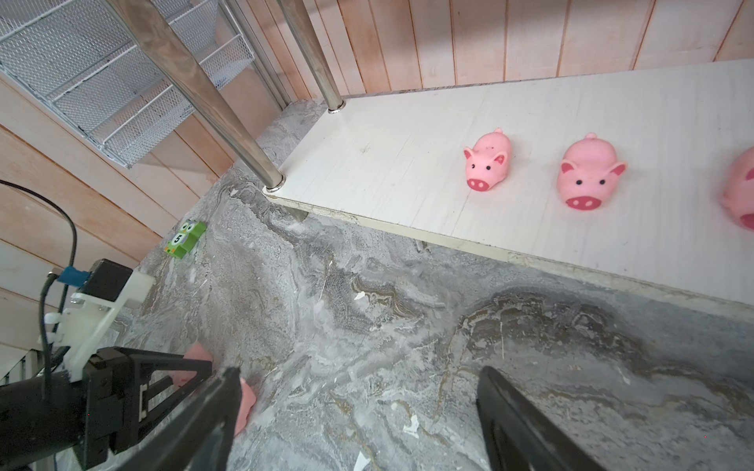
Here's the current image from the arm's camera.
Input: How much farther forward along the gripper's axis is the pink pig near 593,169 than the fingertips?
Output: 106 millimetres ahead.
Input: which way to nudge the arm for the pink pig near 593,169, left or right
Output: Right, I think.
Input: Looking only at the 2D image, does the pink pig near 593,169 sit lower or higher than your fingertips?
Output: In the 2D image, the pink pig near 593,169 appears higher than the fingertips.
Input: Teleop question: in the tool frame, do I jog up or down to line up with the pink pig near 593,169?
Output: The gripper should go up.
